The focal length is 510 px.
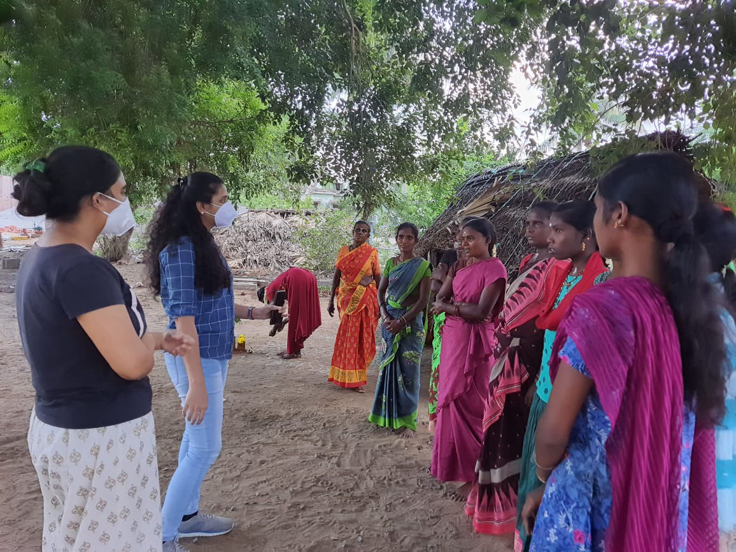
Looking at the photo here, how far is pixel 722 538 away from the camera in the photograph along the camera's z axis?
2348 millimetres

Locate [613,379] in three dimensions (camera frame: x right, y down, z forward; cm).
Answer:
(59, 25, 123)

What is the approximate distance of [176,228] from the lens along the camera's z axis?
2363mm

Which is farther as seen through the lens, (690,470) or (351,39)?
(351,39)

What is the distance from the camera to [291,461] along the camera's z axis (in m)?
3.90

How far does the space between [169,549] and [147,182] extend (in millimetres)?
8575

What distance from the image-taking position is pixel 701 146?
317cm

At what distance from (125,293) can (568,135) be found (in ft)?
11.8

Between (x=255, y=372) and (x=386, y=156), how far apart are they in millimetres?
3173

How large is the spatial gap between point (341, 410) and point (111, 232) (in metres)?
3.66

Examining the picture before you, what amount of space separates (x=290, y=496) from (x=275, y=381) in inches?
113

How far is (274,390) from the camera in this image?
5773 mm

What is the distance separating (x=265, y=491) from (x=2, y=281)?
42.2ft

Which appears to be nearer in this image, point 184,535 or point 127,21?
point 184,535

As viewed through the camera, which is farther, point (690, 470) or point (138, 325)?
point (138, 325)

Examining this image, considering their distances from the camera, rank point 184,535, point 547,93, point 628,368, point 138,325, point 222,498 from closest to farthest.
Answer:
point 628,368 < point 138,325 < point 184,535 < point 222,498 < point 547,93

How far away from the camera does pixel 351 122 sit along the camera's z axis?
17.4 feet

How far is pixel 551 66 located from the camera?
3.30m

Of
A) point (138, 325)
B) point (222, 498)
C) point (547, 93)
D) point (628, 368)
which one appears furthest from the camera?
point (547, 93)

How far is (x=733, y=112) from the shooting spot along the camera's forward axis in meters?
2.96

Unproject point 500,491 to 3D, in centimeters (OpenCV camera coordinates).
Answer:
(74, 121, 287)

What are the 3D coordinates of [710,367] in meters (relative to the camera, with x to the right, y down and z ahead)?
(0.86, 0.23, 1.27)

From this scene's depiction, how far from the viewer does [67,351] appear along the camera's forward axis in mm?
1546
